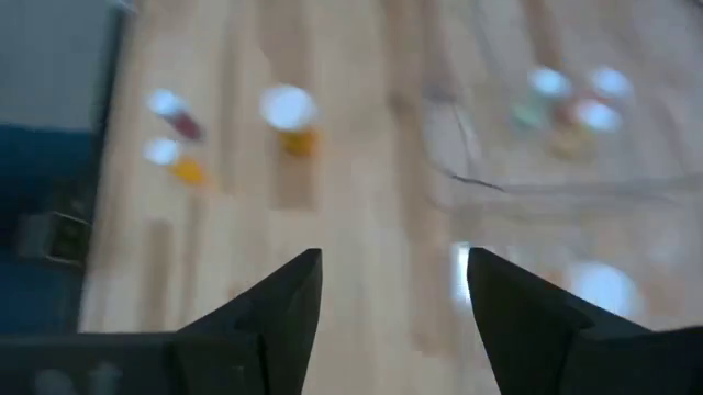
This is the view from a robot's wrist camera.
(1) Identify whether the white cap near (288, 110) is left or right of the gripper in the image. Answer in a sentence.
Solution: In the photo, the white cap near (288, 110) is found to the left of the gripper.
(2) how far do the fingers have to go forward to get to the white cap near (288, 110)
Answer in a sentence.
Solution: Looking down the gripper's axis, the fingertips are behind the white cap near (288, 110) by 24.0 centimeters.
